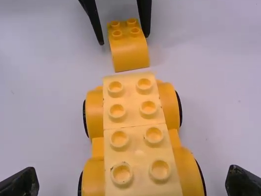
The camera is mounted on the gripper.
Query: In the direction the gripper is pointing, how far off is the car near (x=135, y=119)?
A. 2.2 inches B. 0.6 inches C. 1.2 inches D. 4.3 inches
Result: B
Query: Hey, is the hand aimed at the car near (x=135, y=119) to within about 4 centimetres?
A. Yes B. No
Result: A
